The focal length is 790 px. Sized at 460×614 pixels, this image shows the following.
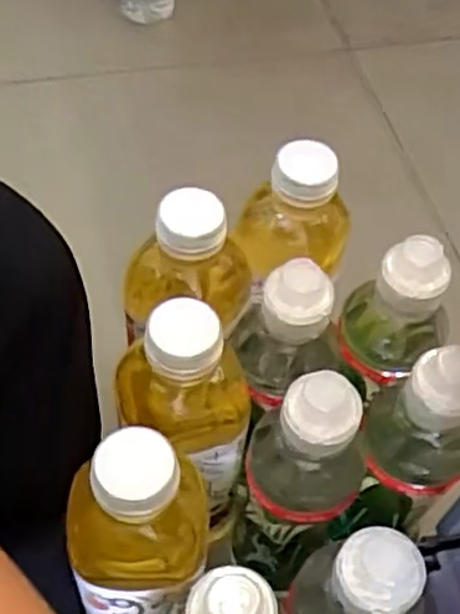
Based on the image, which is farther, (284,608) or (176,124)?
(176,124)

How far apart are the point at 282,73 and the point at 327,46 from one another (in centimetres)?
8.6

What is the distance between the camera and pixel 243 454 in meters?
0.468

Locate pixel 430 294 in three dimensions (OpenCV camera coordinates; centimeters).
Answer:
(11.5, -0.7, 45.4)

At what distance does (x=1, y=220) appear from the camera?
0.416 m

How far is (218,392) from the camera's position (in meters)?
0.450

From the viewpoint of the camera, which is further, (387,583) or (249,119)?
(249,119)

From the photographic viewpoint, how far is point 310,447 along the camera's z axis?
0.399 metres

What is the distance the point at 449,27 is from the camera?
95.5cm

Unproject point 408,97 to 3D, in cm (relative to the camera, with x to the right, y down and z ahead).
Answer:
(20.3, -23.6, 92.1)

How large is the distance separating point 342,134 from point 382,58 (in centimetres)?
13.1

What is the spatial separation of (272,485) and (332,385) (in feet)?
0.271

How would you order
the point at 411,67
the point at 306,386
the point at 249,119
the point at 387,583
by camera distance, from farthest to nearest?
the point at 411,67 → the point at 249,119 → the point at 306,386 → the point at 387,583

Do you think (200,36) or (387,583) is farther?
(200,36)

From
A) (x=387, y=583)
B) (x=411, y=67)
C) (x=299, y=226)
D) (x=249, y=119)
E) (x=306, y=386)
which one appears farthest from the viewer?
(x=411, y=67)

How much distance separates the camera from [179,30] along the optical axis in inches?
36.13

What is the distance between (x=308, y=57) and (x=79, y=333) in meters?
0.527

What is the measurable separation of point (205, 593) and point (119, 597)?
9.1 centimetres

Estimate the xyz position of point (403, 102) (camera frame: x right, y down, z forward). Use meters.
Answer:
(0.198, -0.231, 0.920)

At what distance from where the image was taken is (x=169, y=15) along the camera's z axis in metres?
0.928

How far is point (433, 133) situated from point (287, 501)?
599 millimetres

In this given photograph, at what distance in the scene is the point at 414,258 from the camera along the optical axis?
17.78 inches

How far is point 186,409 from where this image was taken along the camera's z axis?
44.4 centimetres
